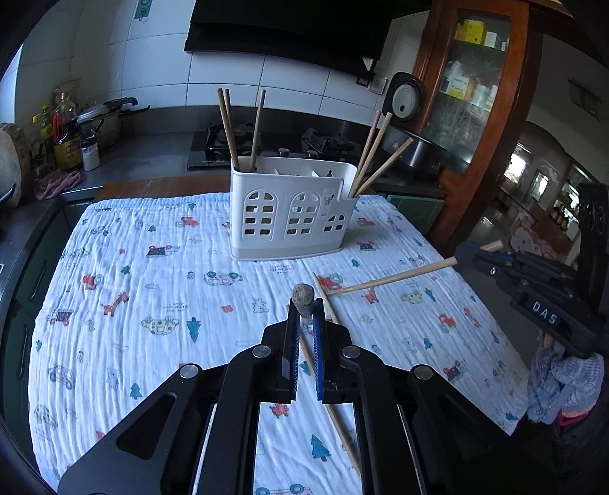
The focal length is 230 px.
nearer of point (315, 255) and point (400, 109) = point (315, 255)
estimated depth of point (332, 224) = 37.1 cm
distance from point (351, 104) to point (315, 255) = 107.6 cm
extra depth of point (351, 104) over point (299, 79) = 17.4 cm
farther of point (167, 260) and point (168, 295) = point (167, 260)
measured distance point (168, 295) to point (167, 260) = 6.9 cm
